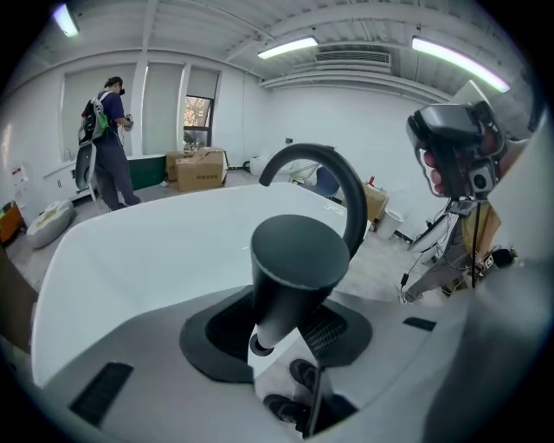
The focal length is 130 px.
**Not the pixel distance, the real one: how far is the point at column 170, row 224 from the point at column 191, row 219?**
Approximately 11.3 centimeters

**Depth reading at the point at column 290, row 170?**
Approximately 280.7 centimeters

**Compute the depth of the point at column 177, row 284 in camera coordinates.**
Approximately 59.4 centimeters

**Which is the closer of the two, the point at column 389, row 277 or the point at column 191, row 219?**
The point at column 191, row 219

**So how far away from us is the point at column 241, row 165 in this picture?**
Approximately 351.0 centimeters

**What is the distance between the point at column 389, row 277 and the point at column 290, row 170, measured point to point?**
Approximately 262.4 centimeters

